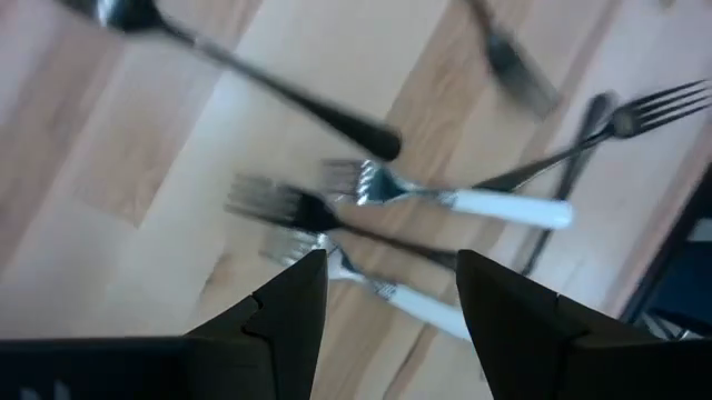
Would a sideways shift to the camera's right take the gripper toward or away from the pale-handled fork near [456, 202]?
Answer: toward
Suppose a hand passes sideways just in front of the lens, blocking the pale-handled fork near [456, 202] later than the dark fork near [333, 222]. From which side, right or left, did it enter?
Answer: left
